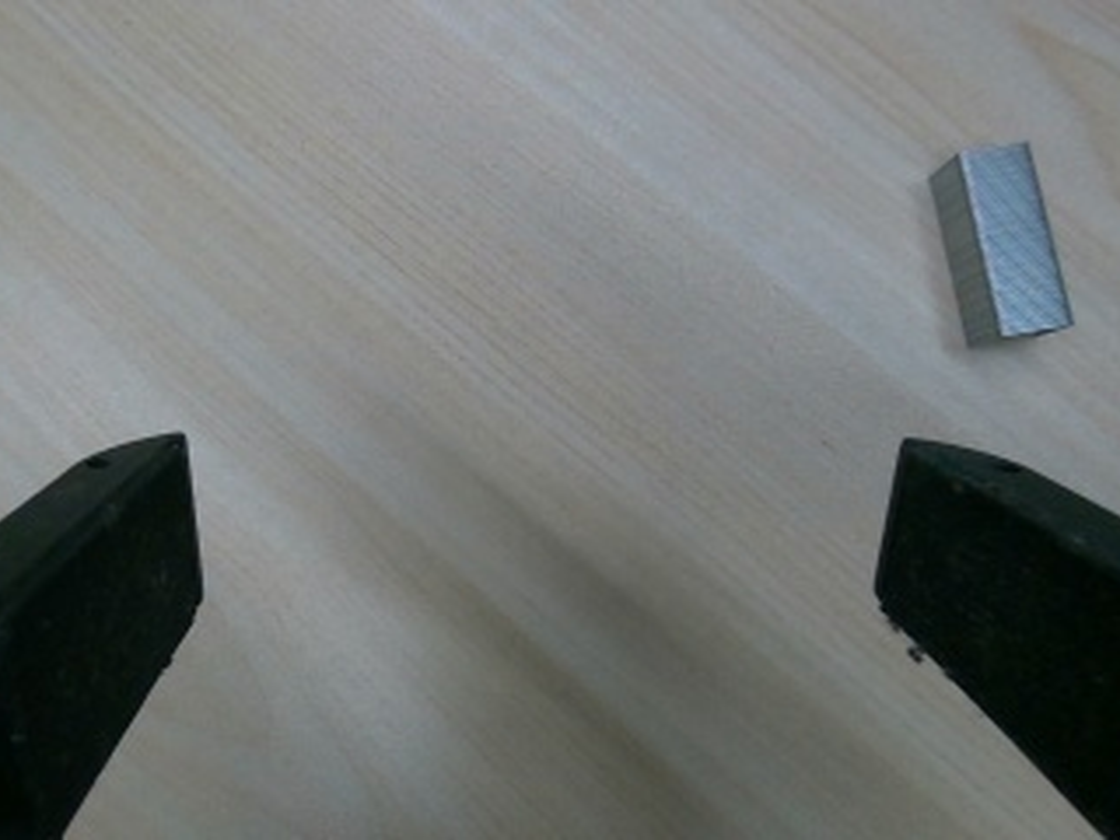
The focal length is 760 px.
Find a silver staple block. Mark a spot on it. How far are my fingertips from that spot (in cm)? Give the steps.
Where the fingertips would meet: at (531, 463), depth ≈ 11.2 cm
Silver staple block: at (985, 183), depth ≈ 13.2 cm
Ahead = object depth - fingertip depth = 13.2 - 11.2 = 2.0 cm
Right of the fingertips ≈ 8.1 cm
Down from the fingertips ≈ -4.8 cm
Distance = √(ahead² + right² + down²) = √(2.0² + 8.1² + (-4.8)²) = 9.6 cm
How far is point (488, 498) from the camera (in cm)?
14.4
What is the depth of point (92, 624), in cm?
6.9
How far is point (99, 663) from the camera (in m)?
0.071
